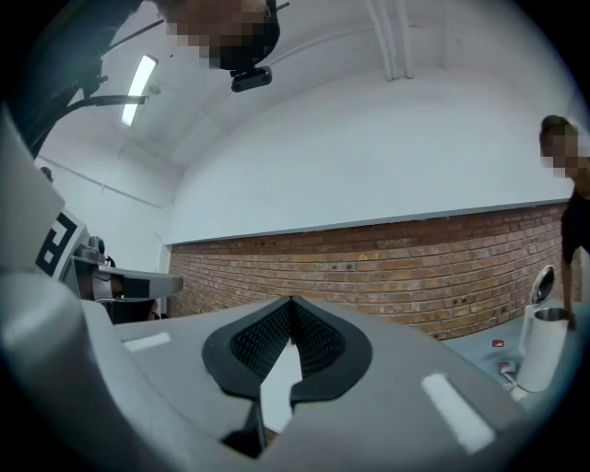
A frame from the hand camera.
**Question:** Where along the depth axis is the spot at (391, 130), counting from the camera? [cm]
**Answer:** About 65.7 centimetres.

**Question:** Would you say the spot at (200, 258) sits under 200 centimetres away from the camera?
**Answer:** Yep.

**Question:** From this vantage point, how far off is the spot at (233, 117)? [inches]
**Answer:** About 58.2 inches.

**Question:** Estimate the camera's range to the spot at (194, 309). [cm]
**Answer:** About 132.7 centimetres.

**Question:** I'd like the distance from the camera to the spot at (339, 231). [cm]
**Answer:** About 82.4 centimetres.

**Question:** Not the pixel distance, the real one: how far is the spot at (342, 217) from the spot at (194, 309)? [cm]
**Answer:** About 186.7 centimetres.

